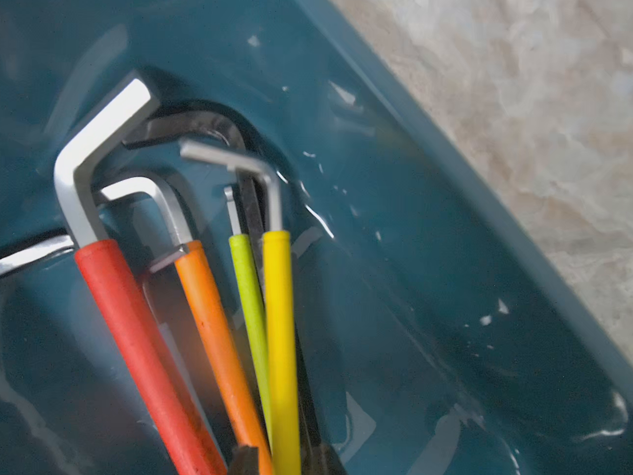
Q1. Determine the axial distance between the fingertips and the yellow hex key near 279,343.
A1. Approx. 1.9 centimetres.

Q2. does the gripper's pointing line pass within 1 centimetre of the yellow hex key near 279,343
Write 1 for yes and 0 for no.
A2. 0

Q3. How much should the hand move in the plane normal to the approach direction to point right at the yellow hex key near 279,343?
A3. 0.3 centimetres to the left; 2.3 centimetres up.

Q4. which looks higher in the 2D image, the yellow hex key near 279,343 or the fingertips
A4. The yellow hex key near 279,343.

